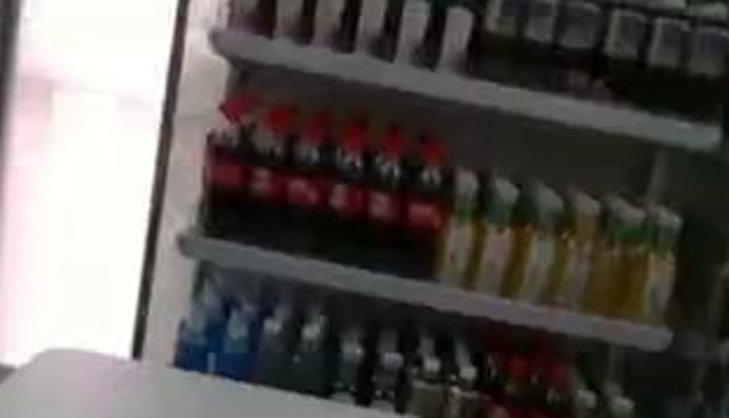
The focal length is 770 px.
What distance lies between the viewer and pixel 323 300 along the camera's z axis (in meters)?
1.541

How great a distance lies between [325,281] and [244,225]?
18.3cm

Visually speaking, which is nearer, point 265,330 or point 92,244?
point 265,330

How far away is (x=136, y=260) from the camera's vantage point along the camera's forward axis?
202.1cm

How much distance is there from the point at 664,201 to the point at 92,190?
1.393 metres

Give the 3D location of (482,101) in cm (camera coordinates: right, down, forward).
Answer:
(19.9, -18.0, 133.5)

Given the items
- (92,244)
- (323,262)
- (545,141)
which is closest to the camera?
(323,262)

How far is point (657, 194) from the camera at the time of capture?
168.4 centimetres

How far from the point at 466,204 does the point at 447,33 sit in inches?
11.56

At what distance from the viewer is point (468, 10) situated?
1.353 m

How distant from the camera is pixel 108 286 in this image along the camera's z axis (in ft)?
6.676

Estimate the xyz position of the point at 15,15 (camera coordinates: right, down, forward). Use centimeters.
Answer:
(-87.6, -48.3, 194.2)

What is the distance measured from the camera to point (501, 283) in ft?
4.519

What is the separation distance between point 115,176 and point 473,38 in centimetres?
105.7

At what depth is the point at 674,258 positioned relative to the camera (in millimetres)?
1372

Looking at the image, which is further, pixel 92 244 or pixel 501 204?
pixel 92 244

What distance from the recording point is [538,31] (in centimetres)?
135.7

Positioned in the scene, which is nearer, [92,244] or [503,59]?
[503,59]

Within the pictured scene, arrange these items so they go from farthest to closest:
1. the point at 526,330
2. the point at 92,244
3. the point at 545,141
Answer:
the point at 92,244, the point at 545,141, the point at 526,330

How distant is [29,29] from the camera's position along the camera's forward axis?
1.959 meters

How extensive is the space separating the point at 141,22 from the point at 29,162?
471 mm

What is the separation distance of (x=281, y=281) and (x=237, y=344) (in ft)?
0.751

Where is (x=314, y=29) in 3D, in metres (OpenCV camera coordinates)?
(-0.088, -0.308, 1.359)
